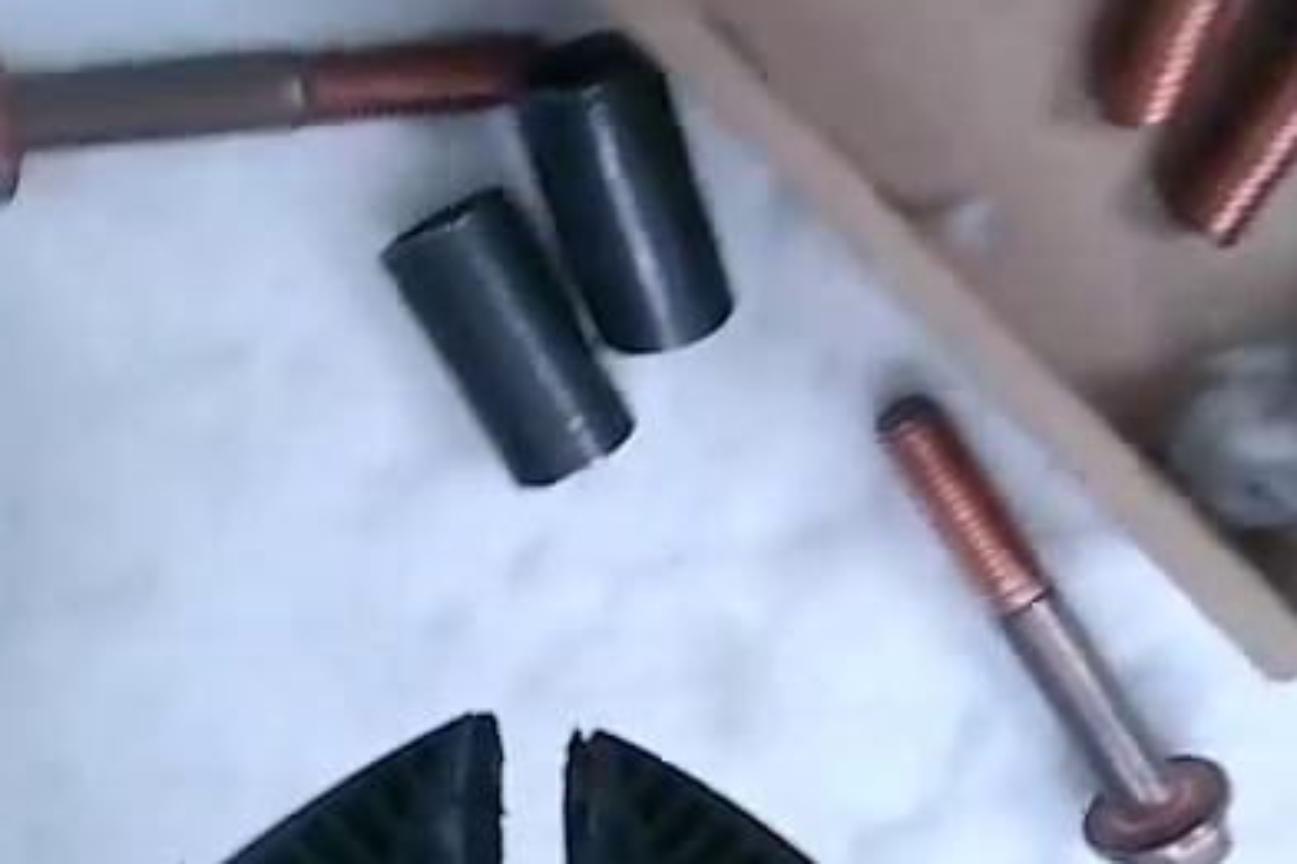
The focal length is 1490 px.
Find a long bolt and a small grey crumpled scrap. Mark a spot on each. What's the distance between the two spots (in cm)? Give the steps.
Long bolt: pixel (163, 97), depth ~ 17.8 cm
Small grey crumpled scrap: pixel (1275, 428), depth ~ 18.8 cm
Offset in the image plane ~ 14.2 cm
Depth offset = 18.8 - 17.8 = 1.0 cm
Distance = sqrt(offset in the image plane**2 + depth offset**2) = sqrt(14.2**2 + 1.0**2) = 14.2 cm
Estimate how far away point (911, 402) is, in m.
0.195
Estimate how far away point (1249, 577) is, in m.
0.171
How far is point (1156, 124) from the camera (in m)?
0.184
